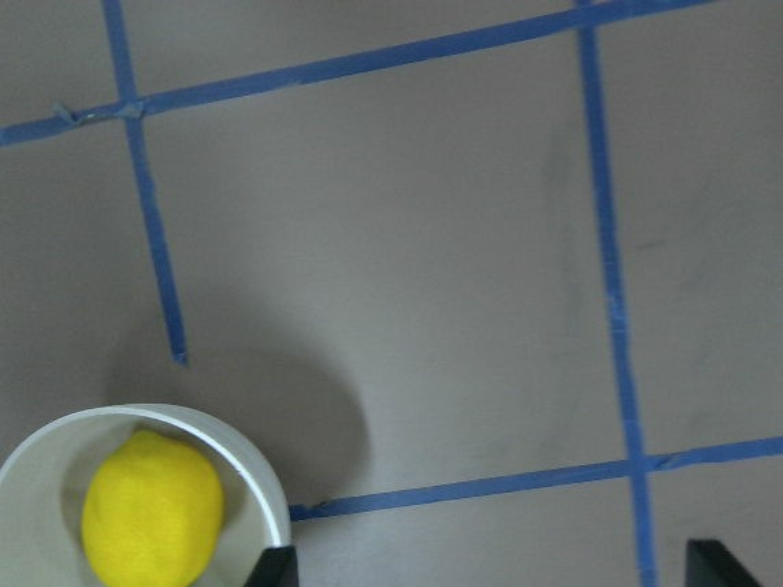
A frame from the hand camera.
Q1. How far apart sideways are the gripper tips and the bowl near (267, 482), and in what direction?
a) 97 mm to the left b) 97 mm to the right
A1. a) 97 mm to the left

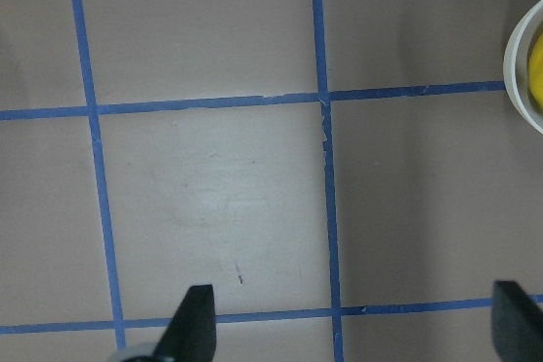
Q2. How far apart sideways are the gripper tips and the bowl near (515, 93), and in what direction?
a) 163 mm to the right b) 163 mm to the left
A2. a) 163 mm to the right

